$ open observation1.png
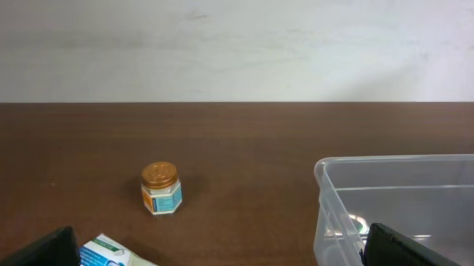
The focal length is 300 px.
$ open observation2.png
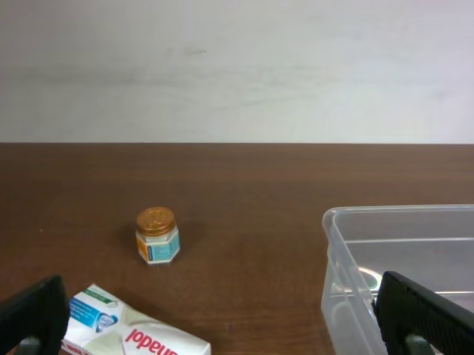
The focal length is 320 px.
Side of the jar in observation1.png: left.
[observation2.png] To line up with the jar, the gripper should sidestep left.
